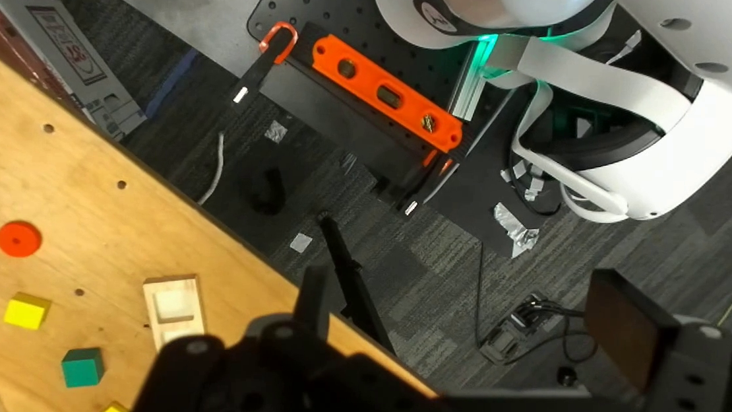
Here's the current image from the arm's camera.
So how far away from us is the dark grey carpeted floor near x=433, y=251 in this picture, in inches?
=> 64.0 inches.
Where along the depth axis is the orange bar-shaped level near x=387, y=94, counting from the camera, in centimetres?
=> 55.0 centimetres.
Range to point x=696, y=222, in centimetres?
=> 177.2 centimetres.
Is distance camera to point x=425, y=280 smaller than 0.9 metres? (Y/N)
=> N.
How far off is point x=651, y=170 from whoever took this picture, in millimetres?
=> 469 millimetres.
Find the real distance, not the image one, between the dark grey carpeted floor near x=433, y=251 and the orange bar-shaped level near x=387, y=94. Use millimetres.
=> 1129 millimetres.
